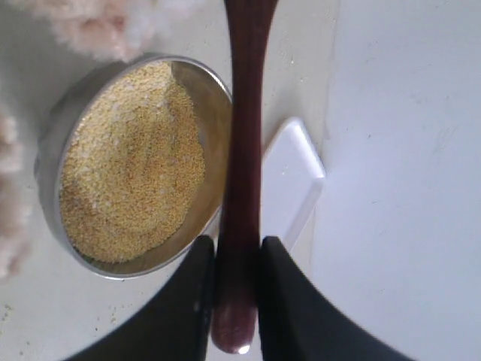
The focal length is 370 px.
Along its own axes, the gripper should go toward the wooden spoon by 0.2 cm right and 4.1 cm up.
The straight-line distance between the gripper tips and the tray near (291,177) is 38.7 cm.
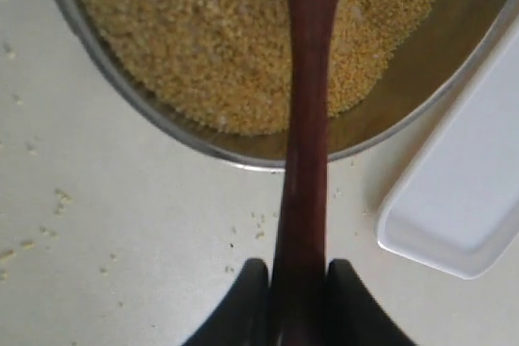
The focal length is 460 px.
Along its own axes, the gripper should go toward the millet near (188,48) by 2.5 cm left and 6.0 cm up.
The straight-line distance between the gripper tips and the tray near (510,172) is 28.1 cm.
